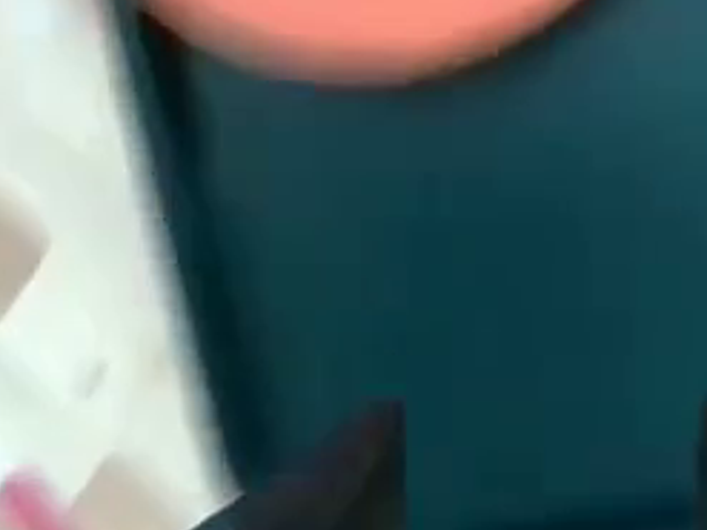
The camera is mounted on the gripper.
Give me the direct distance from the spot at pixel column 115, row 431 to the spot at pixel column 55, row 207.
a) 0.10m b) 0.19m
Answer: a) 0.10m
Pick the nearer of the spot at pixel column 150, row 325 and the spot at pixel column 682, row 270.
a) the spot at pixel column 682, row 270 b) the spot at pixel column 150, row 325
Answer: a) the spot at pixel column 682, row 270
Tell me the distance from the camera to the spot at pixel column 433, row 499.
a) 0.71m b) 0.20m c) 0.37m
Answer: c) 0.37m
